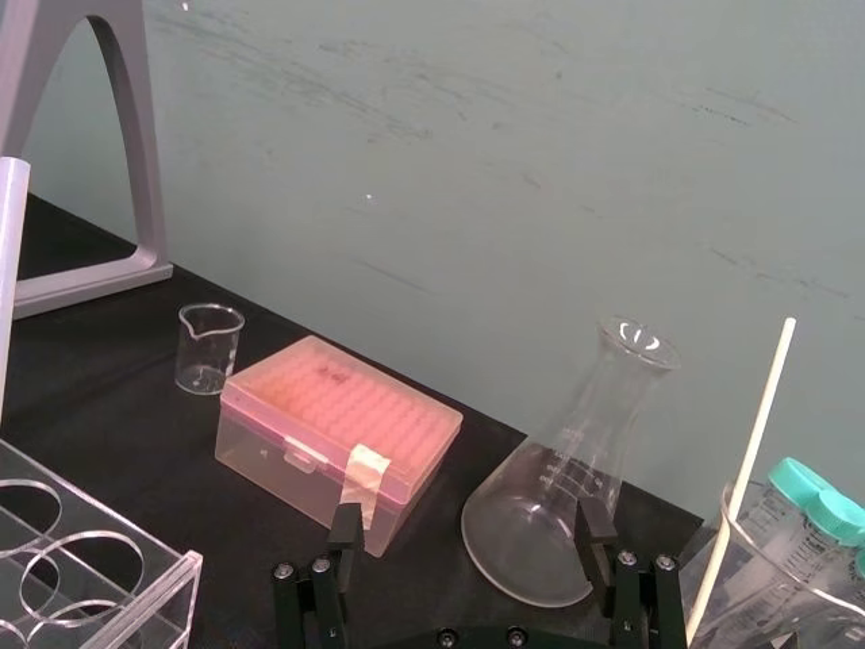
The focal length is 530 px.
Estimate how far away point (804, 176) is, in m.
0.53
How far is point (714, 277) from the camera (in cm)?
58.2
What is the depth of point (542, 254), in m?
0.64
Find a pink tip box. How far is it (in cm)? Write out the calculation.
Location: (307, 413)
Endpoints: (286, 501), (368, 365)
Size in pixels = sqrt((368 - 286)^2 + (501 - 365)^2) = 159 px
Actual size: about 9.4 cm
Distance = focal length * actual size / size in pixels = 530 * 9.4 / 159 = 31.3 cm
